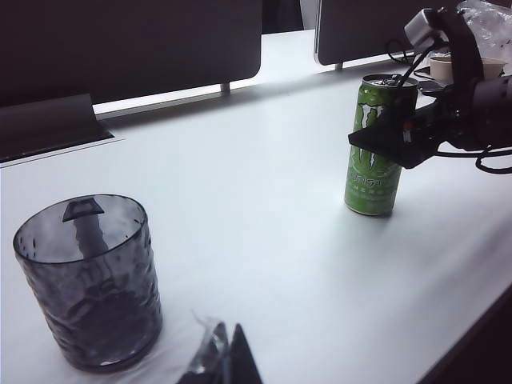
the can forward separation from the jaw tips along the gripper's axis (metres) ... 0.282
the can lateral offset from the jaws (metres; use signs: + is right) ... 0.123
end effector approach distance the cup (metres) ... 0.094
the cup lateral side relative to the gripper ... left
